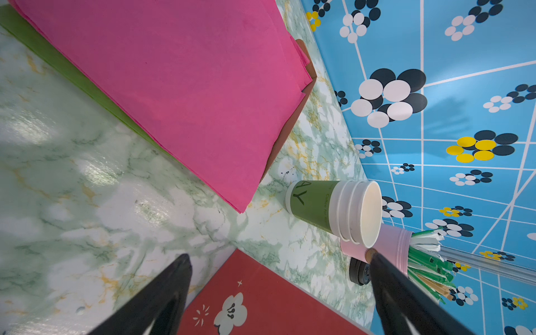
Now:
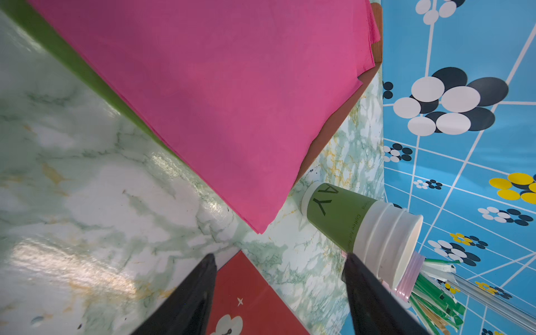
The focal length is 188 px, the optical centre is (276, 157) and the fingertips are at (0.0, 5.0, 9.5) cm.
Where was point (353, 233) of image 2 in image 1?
[326, 209]
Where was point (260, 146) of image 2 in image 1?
[228, 147]
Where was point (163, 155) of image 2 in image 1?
[162, 170]
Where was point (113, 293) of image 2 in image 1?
[135, 287]
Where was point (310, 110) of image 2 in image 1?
[265, 119]
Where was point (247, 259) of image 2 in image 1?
[244, 253]
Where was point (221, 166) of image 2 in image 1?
[200, 161]
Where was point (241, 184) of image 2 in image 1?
[217, 173]
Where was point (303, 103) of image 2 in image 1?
[257, 115]
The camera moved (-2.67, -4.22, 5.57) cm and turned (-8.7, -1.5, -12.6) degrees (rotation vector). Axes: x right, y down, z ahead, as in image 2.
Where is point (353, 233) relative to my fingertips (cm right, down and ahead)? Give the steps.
Match in image 1: (326, 209)
Lens distortion: small
Corrected for the turn = (326, 209) rotated by (8.7, 1.5, 12.6) degrees = (320, 190)
Parallax in y = 190 - 233 = -43 px
Pixels from centre = 190 - 157 = 33 px
Depth = (focal length × move down - pixels from centre × move ahead) / parallax = (188 × (-4.22) - 33 × 5.57) / (-43) = (-793.36 - 183.81) / (-43) = -977.17 / (-43) = 22.7 cm
Right of the camera ≈ 9.3 cm
Down from the camera ≈ 8.6 cm
From the fingertips = (right, down, depth) - fingertips = (9.3, 8.6, 22.7) - (0.0, 5.0, 9.5) = (9.3, 3.6, 13.2) cm
Between the fingers? no
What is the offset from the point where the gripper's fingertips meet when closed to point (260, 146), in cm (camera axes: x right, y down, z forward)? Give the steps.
Match in image 1: (228, 147)
Lens distortion: small
Corrected for the turn = (228, 147) rotated by (8.7, 1.5, 12.6) degrees = (239, 108)
Parallax in y = 108 - 146 = -38 px
Pixels from centre = 108 - 157 = -49 px
Depth = (focal length × move down - pixels from centre × move ahead) / parallax = (188 × (-4.22) - (-49) × 5.57) / (-38) = (-793.36 - (-272.93)) / (-38) = -520.43 / (-38) = 13.7 cm
Right of the camera = (x - centre x) × depth / focal length = (260 - 276) × 13.7 / 188 = -1.2 cm
Down from the camera = (y - centre y) × depth / focal length = (146 - 157) × 13.7 / 188 = -0.8 cm
From the fingertips = (right, down, depth) - fingertips = (-1.2, -0.8, 13.7) - (0.0, 5.0, 9.5) = (-1.2, -5.8, 4.2) cm
Between the fingers? no
